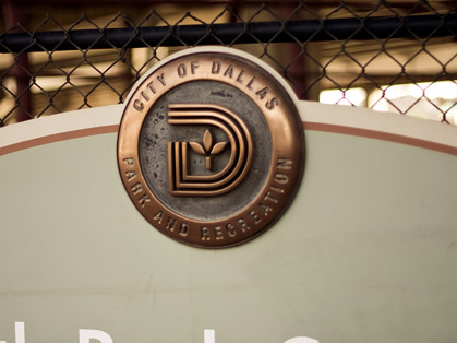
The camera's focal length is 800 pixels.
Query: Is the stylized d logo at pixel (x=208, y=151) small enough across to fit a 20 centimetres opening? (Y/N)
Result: Y
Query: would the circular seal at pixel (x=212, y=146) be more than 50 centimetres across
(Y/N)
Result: N
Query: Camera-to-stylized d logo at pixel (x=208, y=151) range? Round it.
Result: About 117 centimetres.
